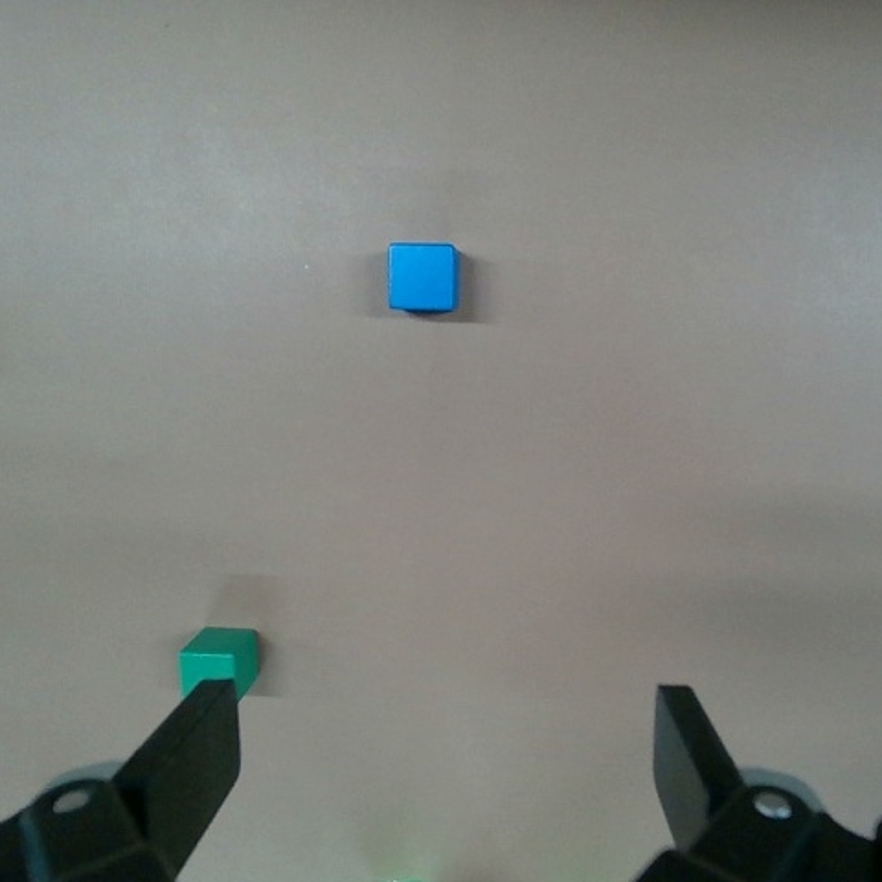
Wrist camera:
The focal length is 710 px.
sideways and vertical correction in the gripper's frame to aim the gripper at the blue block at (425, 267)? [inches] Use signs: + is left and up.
+1.7, +5.8
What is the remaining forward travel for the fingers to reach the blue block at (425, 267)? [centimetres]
38.9
